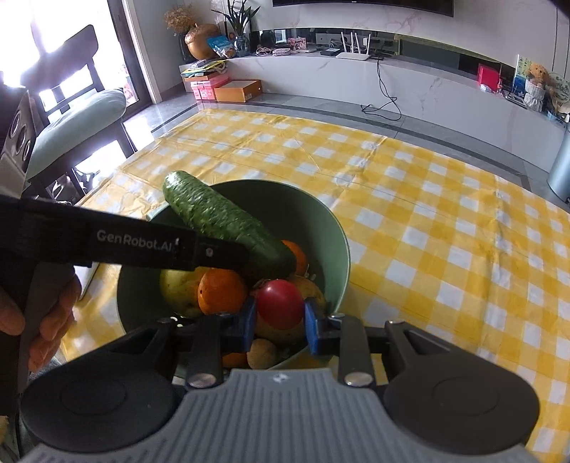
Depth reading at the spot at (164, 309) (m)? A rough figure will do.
It's 0.24 meters away.
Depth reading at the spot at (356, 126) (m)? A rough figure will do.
It's 1.29 meters away.
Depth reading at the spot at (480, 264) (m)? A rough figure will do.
It's 0.25 meters away.
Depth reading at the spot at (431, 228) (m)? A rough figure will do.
It's 0.29 meters away.
